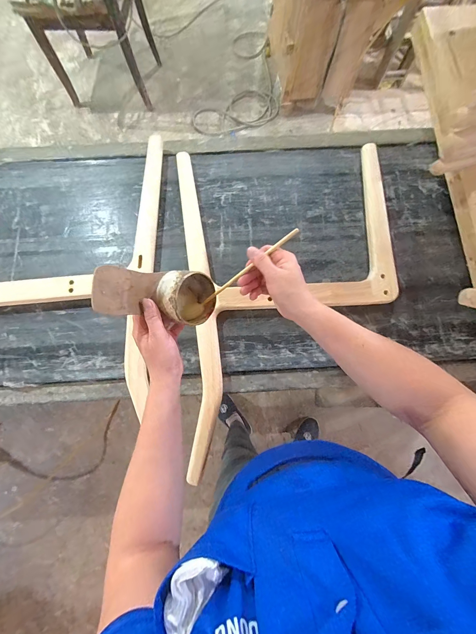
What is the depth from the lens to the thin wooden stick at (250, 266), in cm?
40.7
